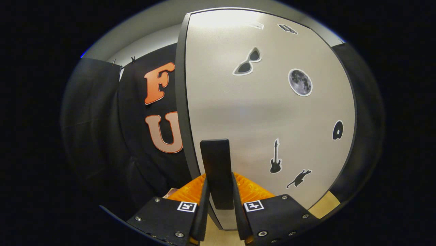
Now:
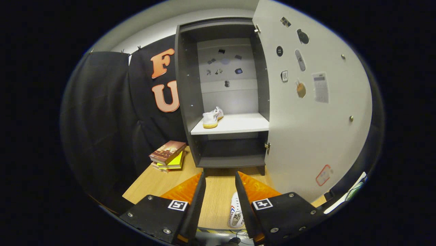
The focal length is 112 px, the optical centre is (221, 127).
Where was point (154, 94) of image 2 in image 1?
[148, 127]
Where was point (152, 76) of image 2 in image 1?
[146, 102]
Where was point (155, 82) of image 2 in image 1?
[149, 110]
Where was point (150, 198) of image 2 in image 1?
on the gripper
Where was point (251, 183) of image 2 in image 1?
on the gripper
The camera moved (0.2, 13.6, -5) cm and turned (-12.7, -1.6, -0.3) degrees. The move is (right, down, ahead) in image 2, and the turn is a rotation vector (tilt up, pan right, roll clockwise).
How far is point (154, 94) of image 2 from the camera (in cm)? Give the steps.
In image 1: (148, 127)
Lens distortion: too large to triangulate
Depth by eye ≈ 82.2 cm
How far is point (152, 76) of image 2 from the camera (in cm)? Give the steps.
In image 1: (146, 102)
Lens distortion: too large to triangulate
Depth by eye ≈ 76.9 cm
